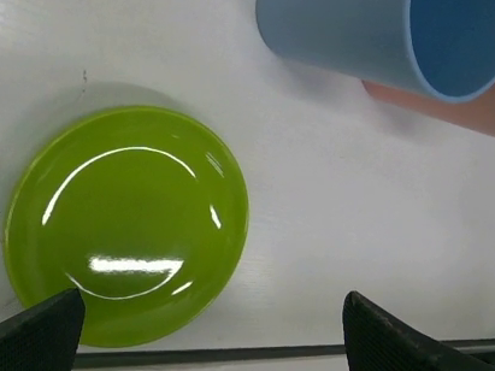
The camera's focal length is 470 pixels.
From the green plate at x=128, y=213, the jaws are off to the right as seen in the photo.
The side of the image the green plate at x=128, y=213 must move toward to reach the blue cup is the right.
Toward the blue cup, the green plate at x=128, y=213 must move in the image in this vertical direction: up.
